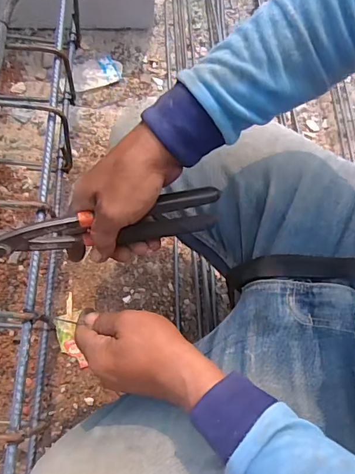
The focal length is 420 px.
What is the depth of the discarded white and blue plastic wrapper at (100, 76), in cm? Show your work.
Edge pixels: (73, 80), (122, 66)
Actual size ≈ 10.8 cm
Size in pixels = sqrt((122 - 73)^2 + (80 - 66)^2) = 51 px
Depth = focal length * actual size / size in pixels = 420 * 10.8 / 51 = 88.9 cm
